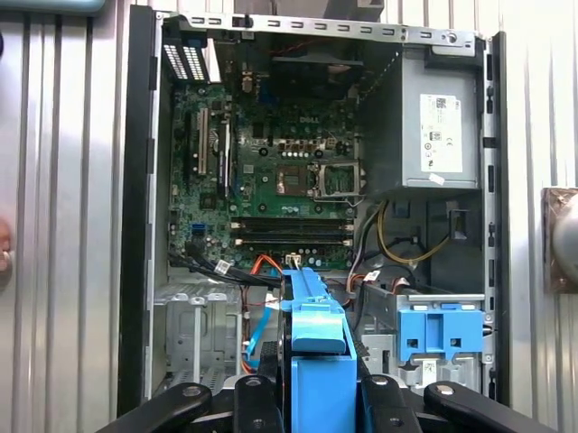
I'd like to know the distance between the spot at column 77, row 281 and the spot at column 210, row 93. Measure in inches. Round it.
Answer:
Best guess: 12 inches.
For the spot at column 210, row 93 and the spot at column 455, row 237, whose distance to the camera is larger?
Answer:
Farther: the spot at column 210, row 93
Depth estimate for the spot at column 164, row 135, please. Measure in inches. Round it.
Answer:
The spot at column 164, row 135 sits about 17 inches away.
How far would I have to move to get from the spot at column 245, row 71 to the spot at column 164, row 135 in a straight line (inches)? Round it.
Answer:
Close to 5 inches.
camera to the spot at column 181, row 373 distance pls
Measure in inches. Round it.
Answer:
Looks like 18 inches.
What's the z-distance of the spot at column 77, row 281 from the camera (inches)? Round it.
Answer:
About 18 inches.
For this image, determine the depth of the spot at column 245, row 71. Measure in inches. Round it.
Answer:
It's 17 inches away.
